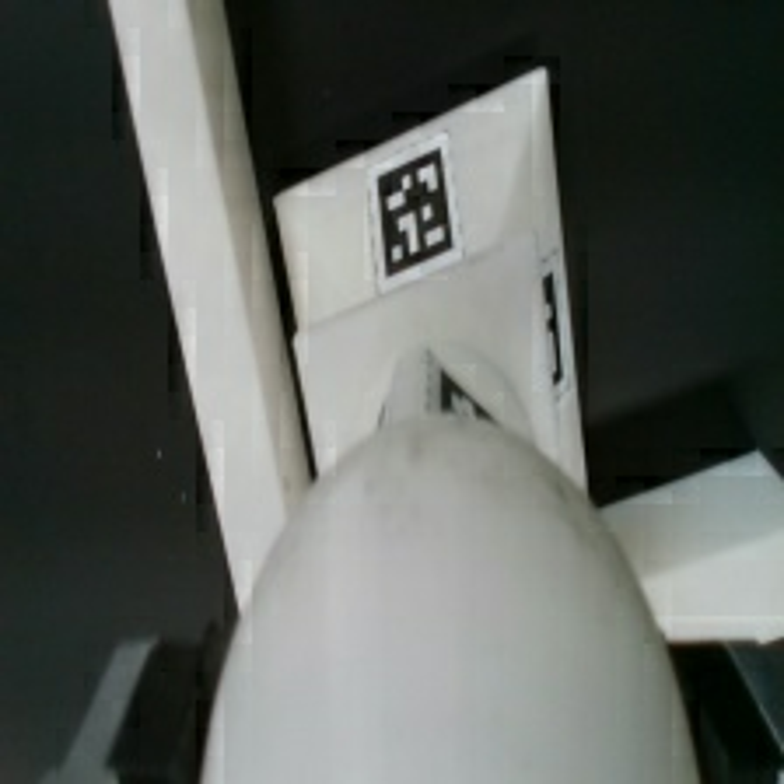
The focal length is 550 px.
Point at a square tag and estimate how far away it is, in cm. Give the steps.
Pixel: (414, 222)
Edge pixels: (372, 218), (455, 207)
Span in pixels = √((455 − 372)² + (218 − 207)²) = 84 px
True span ≈ 2.5 cm
Depth = focal length × true span / span in pixels = 550 × 2.5 / 84 = 16.4 cm
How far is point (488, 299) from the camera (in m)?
0.122
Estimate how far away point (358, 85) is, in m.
0.176
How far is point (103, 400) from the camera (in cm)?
20.0
